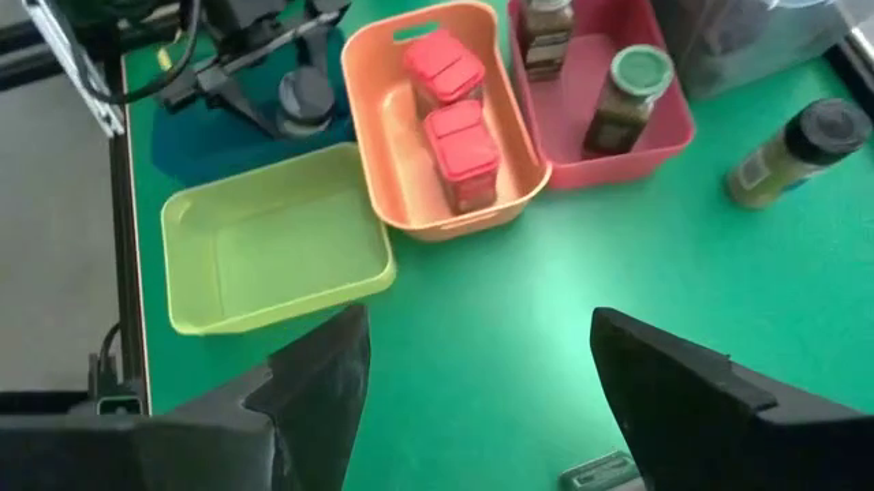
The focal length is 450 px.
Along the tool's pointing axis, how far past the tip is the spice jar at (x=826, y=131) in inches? 8.7
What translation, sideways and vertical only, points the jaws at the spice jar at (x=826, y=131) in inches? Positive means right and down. (+10.2, -1.0)
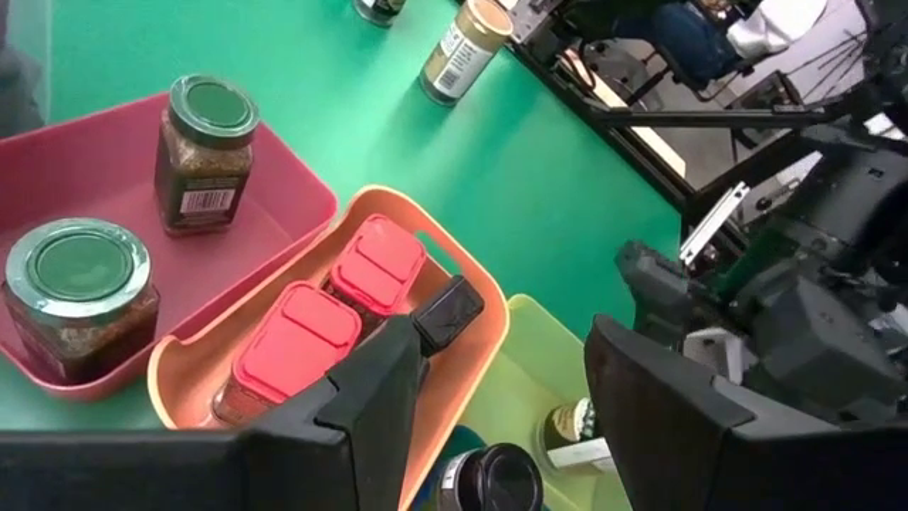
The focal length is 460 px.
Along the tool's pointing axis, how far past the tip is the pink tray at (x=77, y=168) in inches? 6.8
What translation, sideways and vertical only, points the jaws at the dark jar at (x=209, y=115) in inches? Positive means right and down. (-5.7, -1.8)
